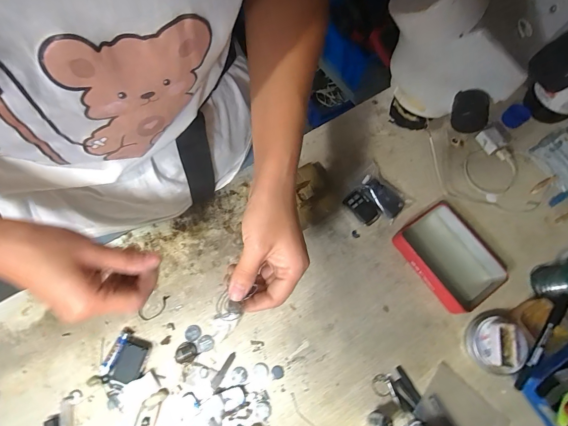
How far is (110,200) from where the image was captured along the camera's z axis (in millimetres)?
322

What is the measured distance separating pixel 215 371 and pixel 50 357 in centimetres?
20.0

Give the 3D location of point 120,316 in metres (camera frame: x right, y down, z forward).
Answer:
(-0.211, 0.134, 0.400)

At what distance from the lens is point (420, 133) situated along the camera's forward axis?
1.674 ft

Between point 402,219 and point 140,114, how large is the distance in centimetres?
37.7

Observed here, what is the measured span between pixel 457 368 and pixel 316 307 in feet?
0.63

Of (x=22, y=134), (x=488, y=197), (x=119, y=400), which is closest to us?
(x=22, y=134)

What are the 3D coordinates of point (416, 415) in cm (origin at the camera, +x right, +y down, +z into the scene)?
(15.8, 24.2, 37.0)

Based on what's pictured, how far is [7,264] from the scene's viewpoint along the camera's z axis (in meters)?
0.21

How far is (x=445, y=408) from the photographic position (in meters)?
0.38

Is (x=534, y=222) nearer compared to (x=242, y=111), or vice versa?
(x=242, y=111)

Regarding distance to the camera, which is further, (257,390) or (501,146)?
(501,146)

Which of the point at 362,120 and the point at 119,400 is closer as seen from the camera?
the point at 119,400

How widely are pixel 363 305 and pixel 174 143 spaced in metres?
0.31

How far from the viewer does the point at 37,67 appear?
0.505 feet

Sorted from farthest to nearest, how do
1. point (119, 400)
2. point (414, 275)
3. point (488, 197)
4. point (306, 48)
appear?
point (488, 197) > point (414, 275) > point (119, 400) > point (306, 48)

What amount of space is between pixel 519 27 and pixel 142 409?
564mm

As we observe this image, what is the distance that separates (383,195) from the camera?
0.46 metres

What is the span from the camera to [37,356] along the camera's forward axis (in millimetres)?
376

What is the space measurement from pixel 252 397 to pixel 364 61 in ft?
3.33

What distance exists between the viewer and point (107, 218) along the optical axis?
0.35m

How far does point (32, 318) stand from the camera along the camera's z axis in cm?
39.5

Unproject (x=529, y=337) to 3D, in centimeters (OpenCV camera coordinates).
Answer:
(30.3, 15.3, 38.2)
